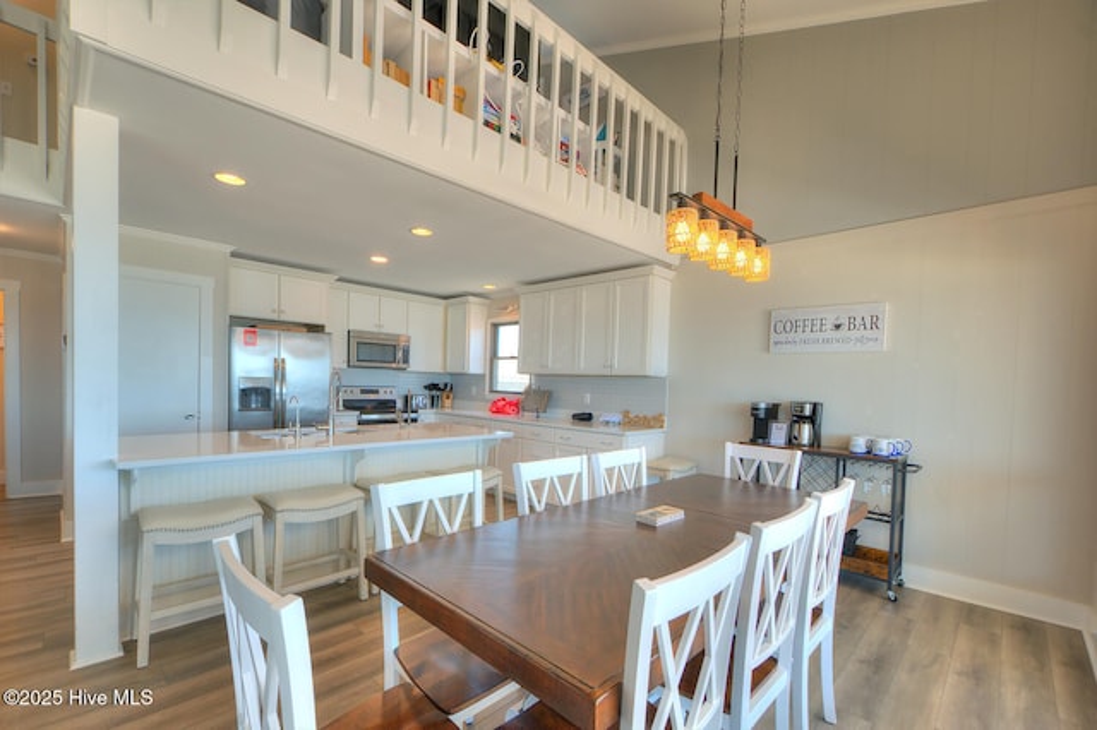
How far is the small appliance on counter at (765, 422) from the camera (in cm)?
365.0
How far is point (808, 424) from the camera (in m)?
3.443
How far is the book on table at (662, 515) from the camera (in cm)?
193.1
